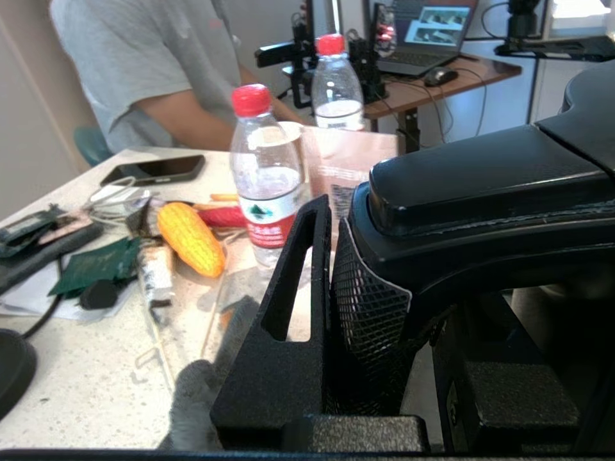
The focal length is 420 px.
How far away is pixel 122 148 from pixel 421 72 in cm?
82.5

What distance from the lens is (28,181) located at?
1.721 m

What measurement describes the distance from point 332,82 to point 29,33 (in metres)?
1.743

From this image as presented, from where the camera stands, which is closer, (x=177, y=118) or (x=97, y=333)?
(x=97, y=333)

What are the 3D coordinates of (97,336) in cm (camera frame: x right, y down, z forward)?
(-21.5, 10.9, 44.0)

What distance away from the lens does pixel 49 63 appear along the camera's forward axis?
1.792 m

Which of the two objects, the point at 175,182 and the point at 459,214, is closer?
the point at 459,214

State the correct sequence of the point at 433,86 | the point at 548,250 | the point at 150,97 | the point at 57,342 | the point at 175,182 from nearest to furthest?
the point at 548,250 → the point at 57,342 → the point at 175,182 → the point at 150,97 → the point at 433,86

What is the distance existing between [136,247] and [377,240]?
0.493m

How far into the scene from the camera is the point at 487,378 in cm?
7.3

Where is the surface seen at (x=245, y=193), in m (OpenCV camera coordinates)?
(-0.056, -0.034, 0.389)

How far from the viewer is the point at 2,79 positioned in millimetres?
1626

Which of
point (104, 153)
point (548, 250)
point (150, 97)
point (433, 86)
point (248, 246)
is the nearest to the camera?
point (548, 250)

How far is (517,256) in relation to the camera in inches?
2.72

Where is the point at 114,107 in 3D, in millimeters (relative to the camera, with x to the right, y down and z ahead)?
(-370, -238, 831)

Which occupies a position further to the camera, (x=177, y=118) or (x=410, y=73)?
(x=410, y=73)

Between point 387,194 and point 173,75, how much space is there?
837 millimetres

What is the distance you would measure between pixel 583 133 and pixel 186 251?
1.505 ft

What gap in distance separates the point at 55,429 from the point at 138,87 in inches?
24.61

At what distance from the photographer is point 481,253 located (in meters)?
0.069

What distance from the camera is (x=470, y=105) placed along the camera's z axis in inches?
66.50

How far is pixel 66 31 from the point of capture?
0.785 metres

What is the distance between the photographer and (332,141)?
15.66 inches
